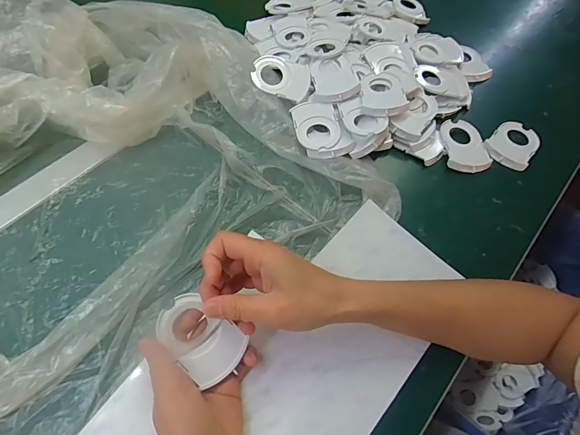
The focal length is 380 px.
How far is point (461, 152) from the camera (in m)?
0.476
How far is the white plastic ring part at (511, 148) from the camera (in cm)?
49.4
